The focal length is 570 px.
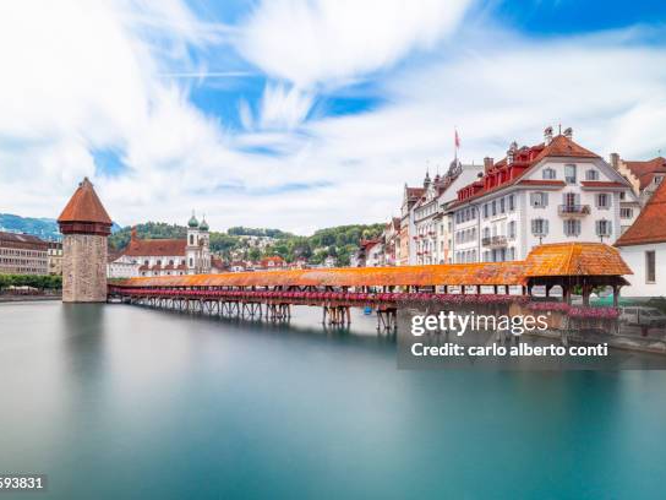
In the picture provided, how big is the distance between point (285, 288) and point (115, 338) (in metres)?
17.6

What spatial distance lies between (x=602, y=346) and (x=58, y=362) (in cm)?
2306

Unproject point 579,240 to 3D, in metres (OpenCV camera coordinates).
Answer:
(14.60, -0.54, 33.60)

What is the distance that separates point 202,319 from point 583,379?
1474 inches

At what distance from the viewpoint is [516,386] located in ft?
60.2

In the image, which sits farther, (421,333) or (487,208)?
(487,208)

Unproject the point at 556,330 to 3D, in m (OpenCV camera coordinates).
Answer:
(9.74, 3.50, 24.75)

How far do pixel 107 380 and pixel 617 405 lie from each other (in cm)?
1701

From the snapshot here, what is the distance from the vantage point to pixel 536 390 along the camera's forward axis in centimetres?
1775

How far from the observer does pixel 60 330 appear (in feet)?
130

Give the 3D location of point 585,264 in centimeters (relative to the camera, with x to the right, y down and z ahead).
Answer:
(997, 56, 2238)

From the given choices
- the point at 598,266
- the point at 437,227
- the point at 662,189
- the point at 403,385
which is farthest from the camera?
the point at 437,227

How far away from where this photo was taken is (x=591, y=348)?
22.9m

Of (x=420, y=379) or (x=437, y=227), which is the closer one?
(x=420, y=379)

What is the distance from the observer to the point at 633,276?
26.1 meters

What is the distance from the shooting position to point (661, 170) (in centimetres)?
4492

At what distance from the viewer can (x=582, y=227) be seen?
34132 millimetres

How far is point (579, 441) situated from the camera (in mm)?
12936

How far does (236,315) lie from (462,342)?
30304 mm

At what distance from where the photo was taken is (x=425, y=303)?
98.3 ft

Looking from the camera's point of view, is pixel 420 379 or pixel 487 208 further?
pixel 487 208

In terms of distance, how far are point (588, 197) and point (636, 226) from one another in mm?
7807

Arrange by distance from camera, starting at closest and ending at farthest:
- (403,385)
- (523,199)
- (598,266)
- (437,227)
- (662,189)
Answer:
(403,385)
(598,266)
(662,189)
(523,199)
(437,227)
